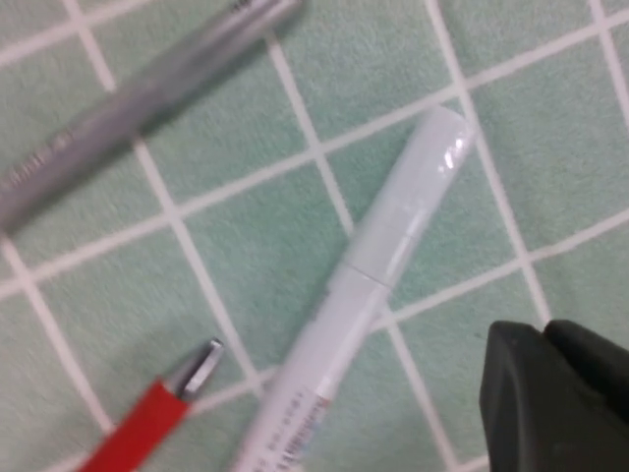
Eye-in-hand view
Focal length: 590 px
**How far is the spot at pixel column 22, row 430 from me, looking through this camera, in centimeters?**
I'd estimate 15.6 cm.

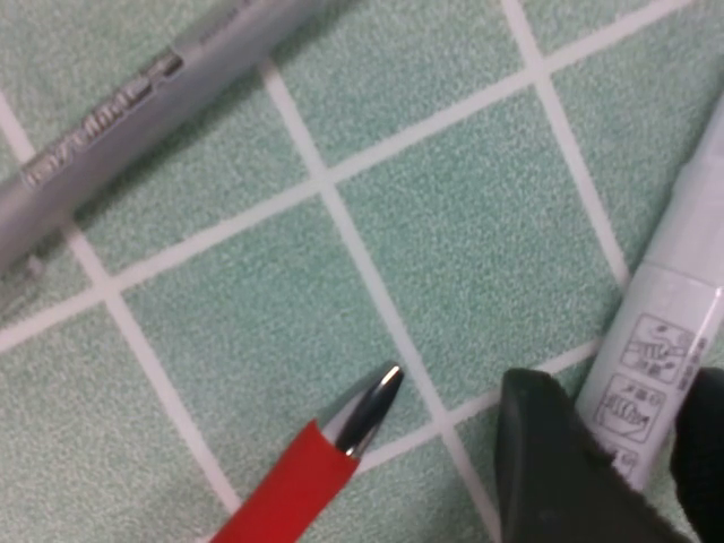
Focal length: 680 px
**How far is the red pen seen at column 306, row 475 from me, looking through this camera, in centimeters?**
I'd estimate 10.9 cm.

